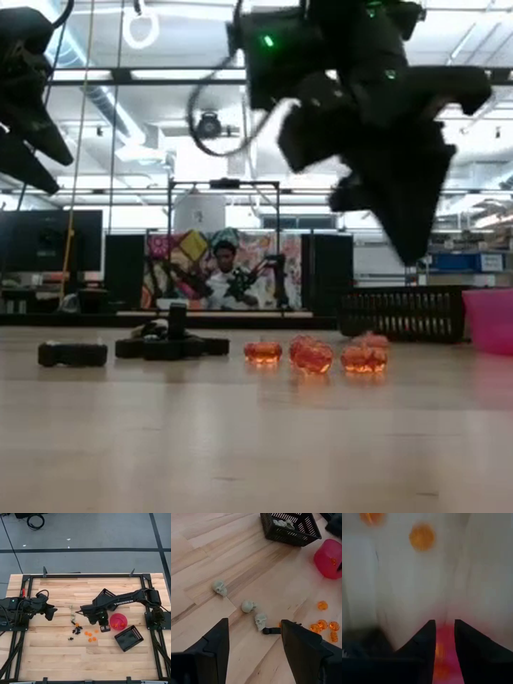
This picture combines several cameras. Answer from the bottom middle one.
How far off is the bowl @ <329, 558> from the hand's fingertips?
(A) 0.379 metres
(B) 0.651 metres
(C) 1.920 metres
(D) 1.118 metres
(A)
